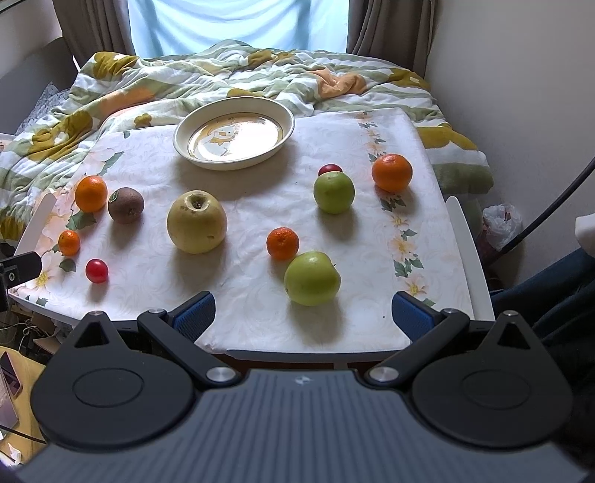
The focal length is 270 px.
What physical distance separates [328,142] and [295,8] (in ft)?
4.26

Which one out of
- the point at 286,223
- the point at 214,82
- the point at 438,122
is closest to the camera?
the point at 286,223

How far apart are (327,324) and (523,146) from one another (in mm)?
804

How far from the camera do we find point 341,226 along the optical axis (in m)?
0.34

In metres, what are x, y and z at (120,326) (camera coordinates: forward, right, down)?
(0.076, -0.062, 0.034)

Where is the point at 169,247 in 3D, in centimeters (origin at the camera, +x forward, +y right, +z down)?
(31.1, -16.0, 2.3)

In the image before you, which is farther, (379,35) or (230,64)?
(379,35)

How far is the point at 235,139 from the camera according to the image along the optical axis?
1.402 feet

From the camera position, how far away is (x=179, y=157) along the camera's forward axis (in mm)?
409

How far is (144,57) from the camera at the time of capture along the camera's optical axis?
4.171 ft

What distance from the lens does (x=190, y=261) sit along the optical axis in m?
0.30

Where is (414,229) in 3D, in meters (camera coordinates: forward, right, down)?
(0.335, 0.144, 0.001)

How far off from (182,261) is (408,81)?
1.12m

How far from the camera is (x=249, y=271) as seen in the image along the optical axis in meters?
0.30

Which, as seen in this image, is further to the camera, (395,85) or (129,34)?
(129,34)

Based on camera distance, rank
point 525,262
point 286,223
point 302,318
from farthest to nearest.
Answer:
point 525,262, point 286,223, point 302,318

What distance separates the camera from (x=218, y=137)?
43.2cm

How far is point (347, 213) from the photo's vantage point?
0.35m

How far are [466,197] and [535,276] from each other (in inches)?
11.85

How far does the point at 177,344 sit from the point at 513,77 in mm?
1003

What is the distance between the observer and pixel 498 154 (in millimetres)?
740

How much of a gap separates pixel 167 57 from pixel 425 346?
5.311 feet
